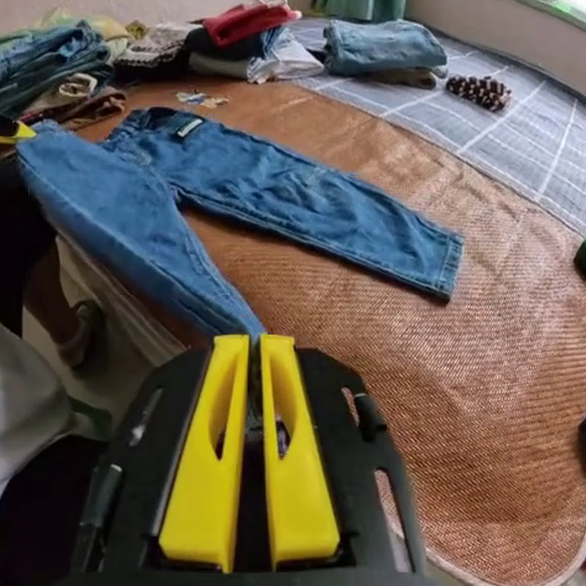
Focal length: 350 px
What distance separates the bed @ x=367, y=236 from the camera?
Answer: About 47.2 cm.
What's the distance from my viewpoint to the jeans @ x=268, y=192?
Answer: About 50.3 cm.
i need the depth for the mat @ x=478, y=359
Answer: The mat @ x=478, y=359 sits about 36.7 cm away.
how far away is the jeans @ x=268, y=192 from the mat @ x=478, y=359
Answer: roughly 36.0 cm
For this photo, is the spot at pixel x=522, y=226 or the spot at pixel x=432, y=115 closer to the camera?
Answer: The spot at pixel x=522, y=226 sits closer.
please estimate depth for the spot at pixel x=475, y=506
Answer: 26.5 cm.
So how far away from us is the spot at pixel x=128, y=123 in this picture?
Answer: Depth: 60.8 cm.
